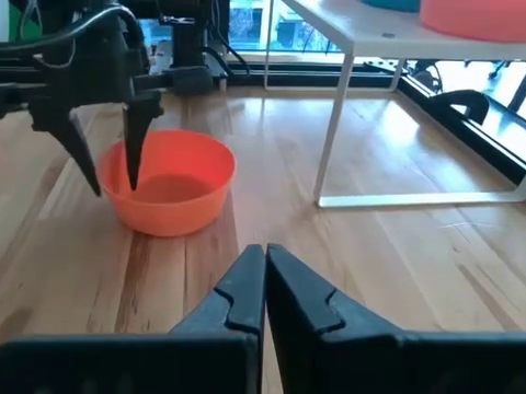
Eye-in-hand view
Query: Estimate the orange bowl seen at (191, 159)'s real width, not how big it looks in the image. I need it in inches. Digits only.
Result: 4.3
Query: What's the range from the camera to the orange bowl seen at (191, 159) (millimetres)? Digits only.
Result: 357
